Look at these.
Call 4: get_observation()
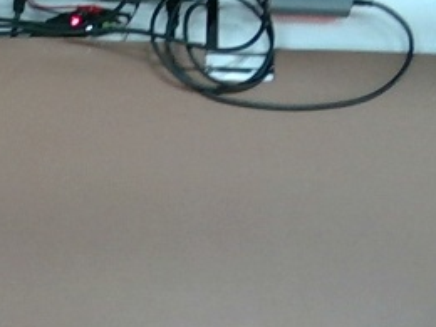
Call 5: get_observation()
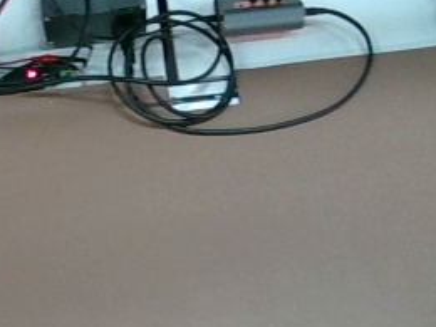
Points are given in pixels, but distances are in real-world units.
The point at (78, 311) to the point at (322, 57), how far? Approximately 407 mm
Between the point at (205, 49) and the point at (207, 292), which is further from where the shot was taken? The point at (205, 49)
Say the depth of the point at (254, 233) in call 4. Approximately 701 mm
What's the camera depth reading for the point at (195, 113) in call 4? Approximately 752 mm
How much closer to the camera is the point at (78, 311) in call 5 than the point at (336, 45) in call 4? 170 mm
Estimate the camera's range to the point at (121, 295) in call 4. Approximately 651 mm
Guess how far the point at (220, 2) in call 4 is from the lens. Approximately 816 mm
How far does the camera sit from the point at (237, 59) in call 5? Approximately 793 mm
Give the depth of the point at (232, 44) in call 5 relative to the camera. Approximately 801 mm
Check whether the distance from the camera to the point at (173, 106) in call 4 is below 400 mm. No
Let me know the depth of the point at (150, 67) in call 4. Approximately 769 mm
